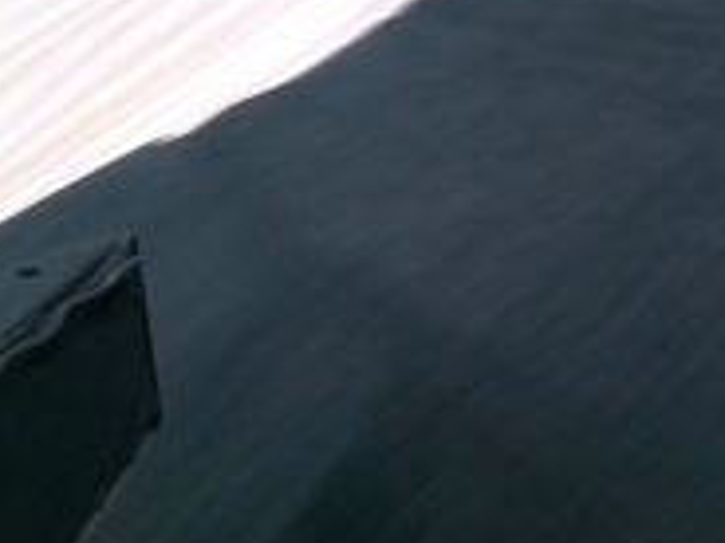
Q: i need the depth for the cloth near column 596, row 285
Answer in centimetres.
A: 19.7 cm
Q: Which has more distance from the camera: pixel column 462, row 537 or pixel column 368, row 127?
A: pixel column 368, row 127
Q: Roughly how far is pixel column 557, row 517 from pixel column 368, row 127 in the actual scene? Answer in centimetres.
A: 11.8 cm
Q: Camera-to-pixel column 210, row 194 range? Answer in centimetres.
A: 23.3 cm
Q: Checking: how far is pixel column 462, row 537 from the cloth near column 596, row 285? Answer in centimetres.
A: 6.6 cm
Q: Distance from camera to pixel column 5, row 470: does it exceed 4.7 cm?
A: yes
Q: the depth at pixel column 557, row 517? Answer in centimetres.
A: 17.0 cm
